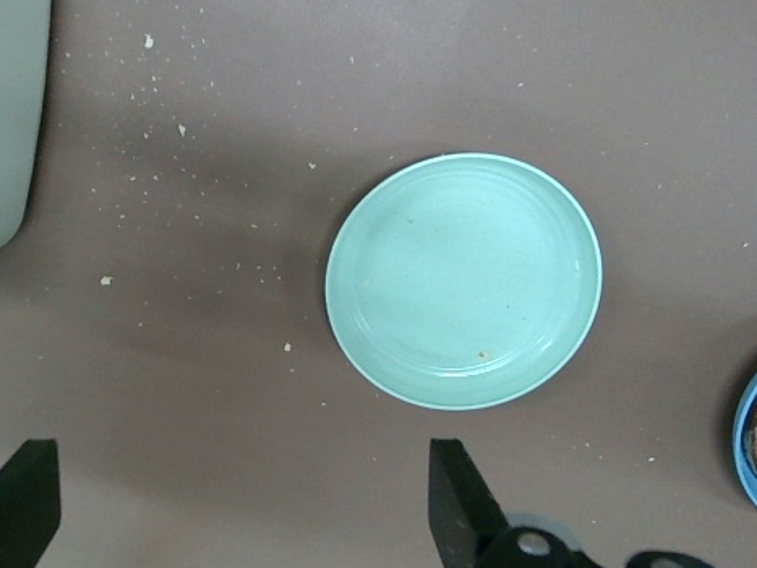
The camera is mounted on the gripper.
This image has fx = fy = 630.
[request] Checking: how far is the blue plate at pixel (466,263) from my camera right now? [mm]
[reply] 468 mm
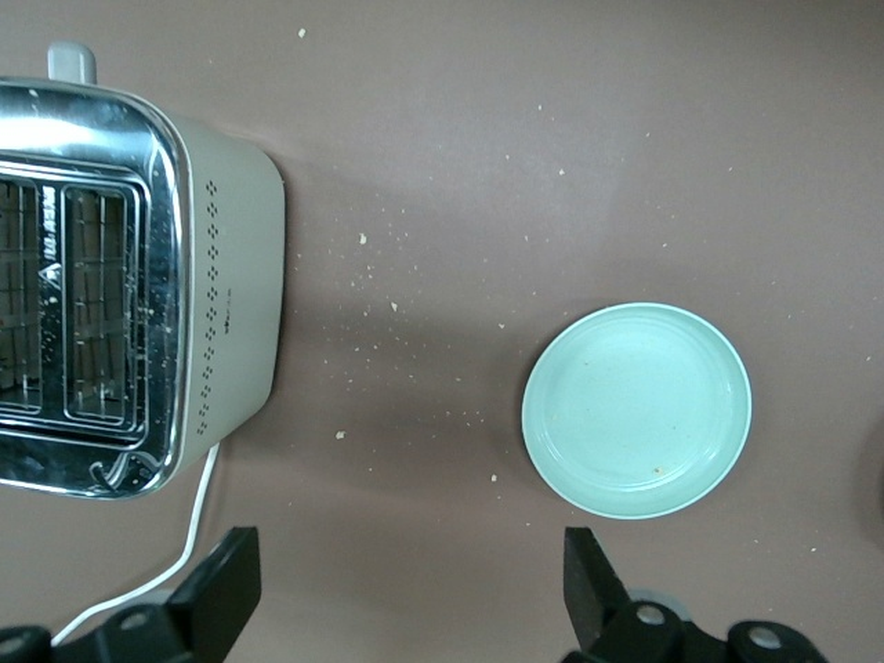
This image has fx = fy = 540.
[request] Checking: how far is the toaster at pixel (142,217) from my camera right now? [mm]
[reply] 297 mm
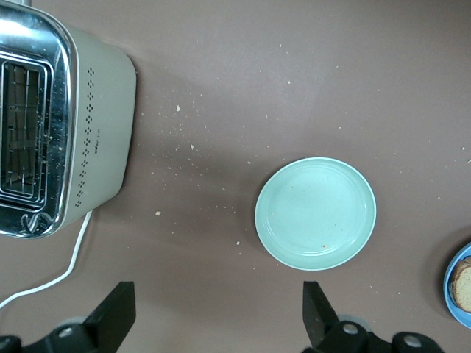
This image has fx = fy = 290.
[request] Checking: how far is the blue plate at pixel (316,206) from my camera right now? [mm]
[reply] 484 mm
